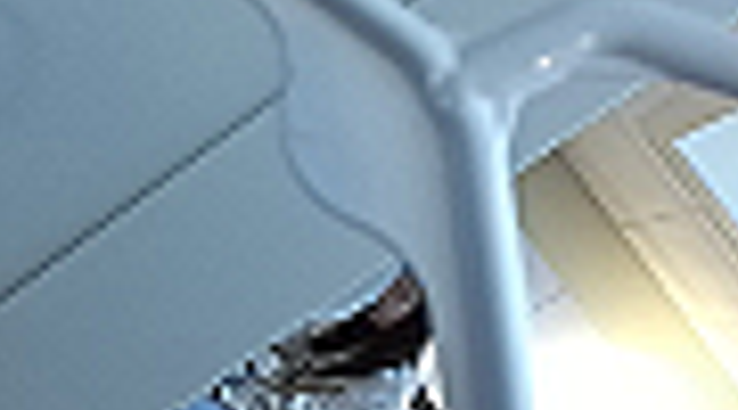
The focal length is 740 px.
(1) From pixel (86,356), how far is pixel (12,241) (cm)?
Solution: ~7 cm.
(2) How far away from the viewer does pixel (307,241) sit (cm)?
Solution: ~40 cm.
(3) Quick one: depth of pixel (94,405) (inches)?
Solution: ~15 in.
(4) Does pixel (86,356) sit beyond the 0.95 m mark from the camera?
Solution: Nope.
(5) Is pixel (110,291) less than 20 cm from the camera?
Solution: Nope.
